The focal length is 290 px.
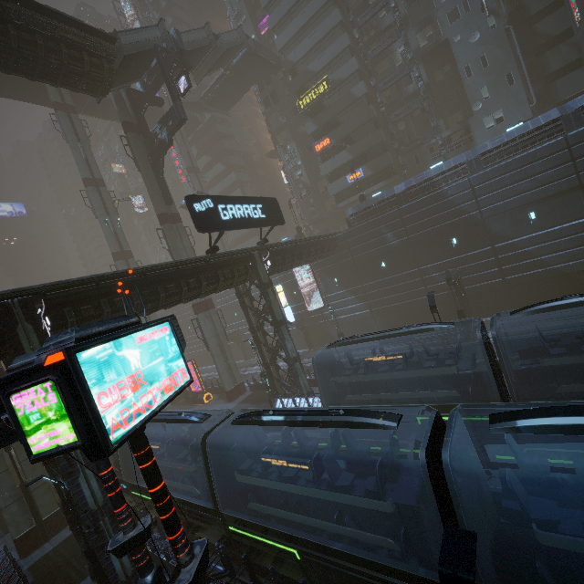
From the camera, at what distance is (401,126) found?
36.7 meters

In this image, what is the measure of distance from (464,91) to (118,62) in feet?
124

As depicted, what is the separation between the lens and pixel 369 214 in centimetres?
2958

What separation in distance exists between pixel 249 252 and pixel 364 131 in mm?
26811

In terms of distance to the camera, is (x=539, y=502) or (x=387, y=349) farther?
(x=387, y=349)

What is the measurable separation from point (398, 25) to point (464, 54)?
7.95m

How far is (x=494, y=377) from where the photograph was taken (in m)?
10.8

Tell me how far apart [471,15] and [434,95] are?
756 centimetres

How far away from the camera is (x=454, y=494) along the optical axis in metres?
5.82

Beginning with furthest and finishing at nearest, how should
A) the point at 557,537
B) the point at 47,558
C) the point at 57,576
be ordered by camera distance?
the point at 47,558 > the point at 57,576 > the point at 557,537

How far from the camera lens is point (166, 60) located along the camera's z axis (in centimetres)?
2453

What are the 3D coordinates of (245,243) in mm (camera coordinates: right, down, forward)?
(-8606, -9117, 54531)

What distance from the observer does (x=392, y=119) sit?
35438 mm

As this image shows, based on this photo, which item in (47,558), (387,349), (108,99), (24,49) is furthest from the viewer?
(108,99)

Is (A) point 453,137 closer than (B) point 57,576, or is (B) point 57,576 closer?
(B) point 57,576

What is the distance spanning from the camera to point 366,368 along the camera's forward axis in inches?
562

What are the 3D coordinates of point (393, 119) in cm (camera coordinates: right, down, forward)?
(1233, -2084, 3538)

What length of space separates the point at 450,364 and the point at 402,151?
3184 cm

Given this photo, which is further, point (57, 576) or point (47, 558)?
point (47, 558)

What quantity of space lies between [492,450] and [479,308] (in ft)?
57.3

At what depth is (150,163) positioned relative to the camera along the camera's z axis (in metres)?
27.8

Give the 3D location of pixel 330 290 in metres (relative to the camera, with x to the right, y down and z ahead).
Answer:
(4.50, -0.16, 33.88)

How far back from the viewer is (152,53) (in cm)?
2567
